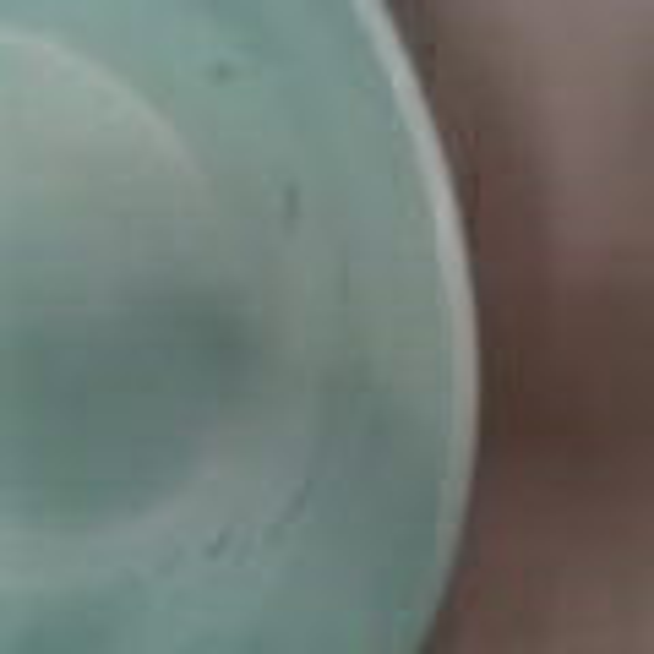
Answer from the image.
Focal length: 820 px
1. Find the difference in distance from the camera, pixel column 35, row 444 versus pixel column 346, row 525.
Just about 0.9 in.
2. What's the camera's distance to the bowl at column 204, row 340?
Roughly 4.5 in.
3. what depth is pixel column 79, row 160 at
Depth: 4.4 in.
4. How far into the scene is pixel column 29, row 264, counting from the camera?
Roughly 4.6 in from the viewpoint.
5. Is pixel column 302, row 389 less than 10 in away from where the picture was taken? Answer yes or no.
Yes
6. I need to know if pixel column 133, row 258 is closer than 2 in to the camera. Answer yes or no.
No
